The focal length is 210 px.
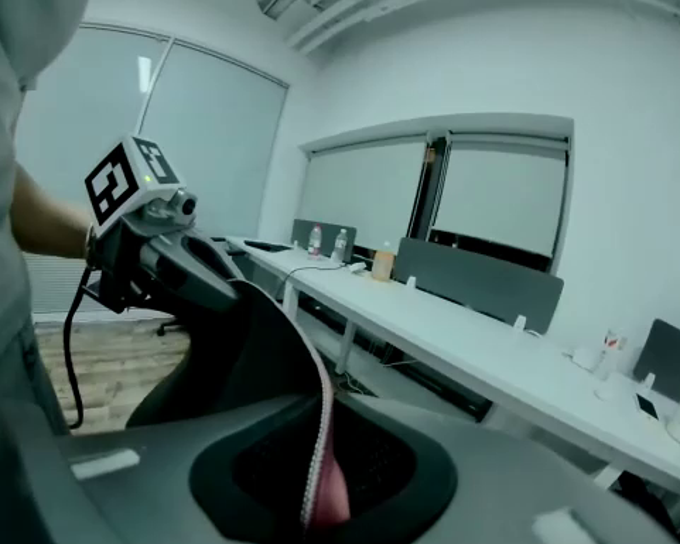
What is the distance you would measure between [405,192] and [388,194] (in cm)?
12.9

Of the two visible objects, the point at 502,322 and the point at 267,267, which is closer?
the point at 502,322

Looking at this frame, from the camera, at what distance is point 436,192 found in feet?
4.097

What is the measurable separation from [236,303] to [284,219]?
2025 mm

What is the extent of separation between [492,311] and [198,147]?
222.0cm

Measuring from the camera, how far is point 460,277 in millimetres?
916

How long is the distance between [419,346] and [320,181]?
181.3cm

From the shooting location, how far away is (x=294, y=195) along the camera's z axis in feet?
6.798

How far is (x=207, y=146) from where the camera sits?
1.440 meters

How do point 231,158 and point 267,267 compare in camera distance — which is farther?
point 231,158

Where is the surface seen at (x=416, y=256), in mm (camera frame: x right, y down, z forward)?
(396, -83, 1079)

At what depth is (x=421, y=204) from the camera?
132.2 centimetres

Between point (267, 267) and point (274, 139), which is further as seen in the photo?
point (274, 139)

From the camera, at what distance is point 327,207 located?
184.2 centimetres

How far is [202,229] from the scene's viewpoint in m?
1.606

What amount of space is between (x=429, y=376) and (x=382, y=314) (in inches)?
42.94

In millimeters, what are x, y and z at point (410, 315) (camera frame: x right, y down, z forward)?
(220, 134, 636)

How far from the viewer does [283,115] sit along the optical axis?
1756 millimetres

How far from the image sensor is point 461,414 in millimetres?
1085

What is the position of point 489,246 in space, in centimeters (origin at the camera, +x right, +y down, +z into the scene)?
(82.4, -15.0, 104.8)

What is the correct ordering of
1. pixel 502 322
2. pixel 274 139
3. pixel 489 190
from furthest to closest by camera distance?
pixel 274 139 > pixel 489 190 > pixel 502 322

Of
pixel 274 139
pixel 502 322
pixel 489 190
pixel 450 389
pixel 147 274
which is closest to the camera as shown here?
pixel 147 274

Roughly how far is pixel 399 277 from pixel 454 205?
558mm
